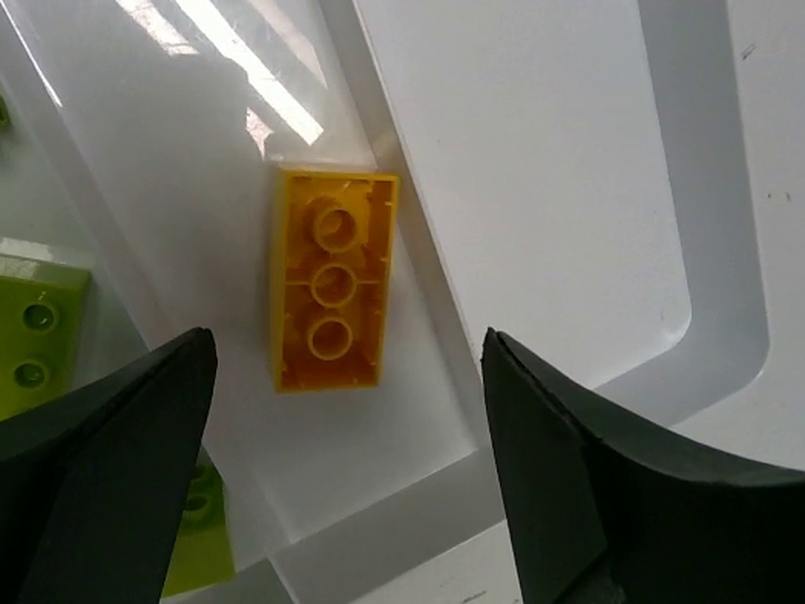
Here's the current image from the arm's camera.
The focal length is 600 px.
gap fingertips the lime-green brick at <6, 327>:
0.087 meters.
